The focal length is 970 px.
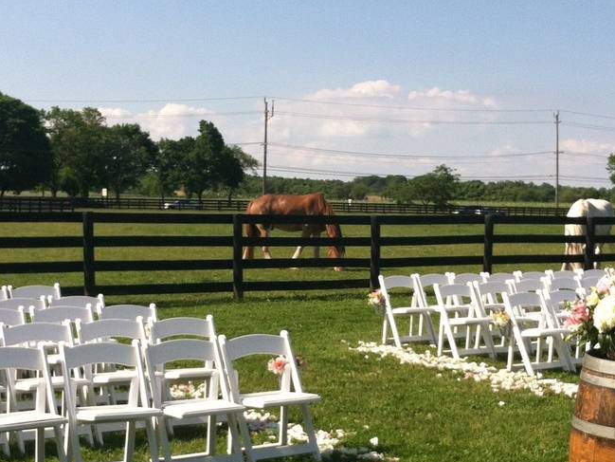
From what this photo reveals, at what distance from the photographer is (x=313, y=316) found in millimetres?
14050

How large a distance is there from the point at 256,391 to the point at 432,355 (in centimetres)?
287

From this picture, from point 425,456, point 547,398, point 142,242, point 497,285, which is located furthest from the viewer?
point 142,242

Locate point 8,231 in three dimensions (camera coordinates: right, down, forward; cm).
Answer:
(-1123, 4, 3643)

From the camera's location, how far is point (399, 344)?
36.7 ft

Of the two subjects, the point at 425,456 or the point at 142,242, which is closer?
the point at 425,456

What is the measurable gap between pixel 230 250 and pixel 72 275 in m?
9.61

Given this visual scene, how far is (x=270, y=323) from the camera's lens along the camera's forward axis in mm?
13259

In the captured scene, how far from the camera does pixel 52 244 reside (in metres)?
15.1

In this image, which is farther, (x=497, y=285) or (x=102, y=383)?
(x=497, y=285)

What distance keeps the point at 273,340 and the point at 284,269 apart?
616 inches

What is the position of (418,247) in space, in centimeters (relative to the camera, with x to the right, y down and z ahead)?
(369, 54, 3218)

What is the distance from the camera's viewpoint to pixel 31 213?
612 inches

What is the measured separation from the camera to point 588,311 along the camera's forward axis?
4966mm

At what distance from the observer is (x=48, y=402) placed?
606 cm

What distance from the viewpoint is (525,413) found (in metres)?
7.92

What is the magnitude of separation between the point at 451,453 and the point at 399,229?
32.9 m

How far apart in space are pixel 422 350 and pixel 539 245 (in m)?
25.9

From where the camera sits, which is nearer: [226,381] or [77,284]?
[226,381]

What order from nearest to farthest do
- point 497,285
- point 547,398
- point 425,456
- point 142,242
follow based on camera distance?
point 425,456 → point 547,398 → point 497,285 → point 142,242

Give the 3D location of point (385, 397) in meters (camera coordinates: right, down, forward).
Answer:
(0.68, 1.46, 8.46)

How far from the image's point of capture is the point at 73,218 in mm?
16028

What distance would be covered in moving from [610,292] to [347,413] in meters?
3.46
